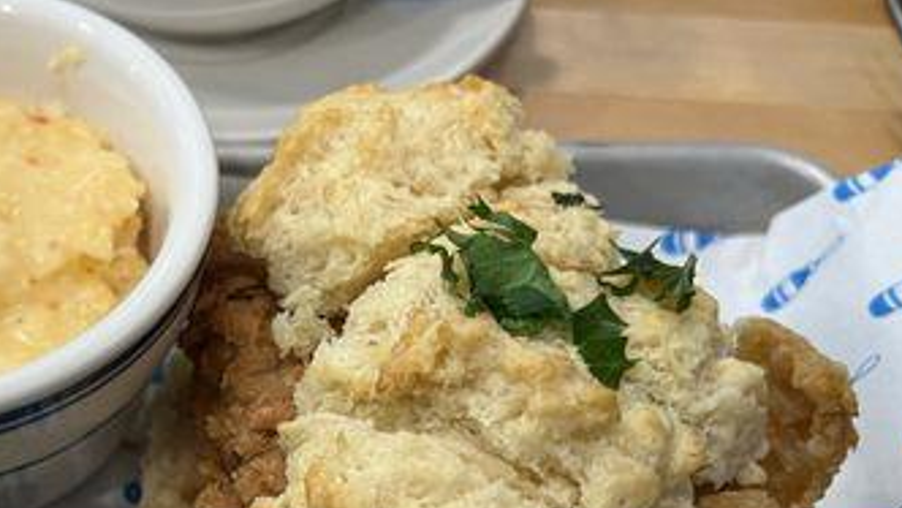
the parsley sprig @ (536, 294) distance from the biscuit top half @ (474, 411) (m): 0.022
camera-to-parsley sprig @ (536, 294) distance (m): 0.314
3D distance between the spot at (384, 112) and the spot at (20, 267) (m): 0.068
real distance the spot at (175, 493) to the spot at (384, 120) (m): 0.077
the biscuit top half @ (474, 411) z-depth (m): 0.309
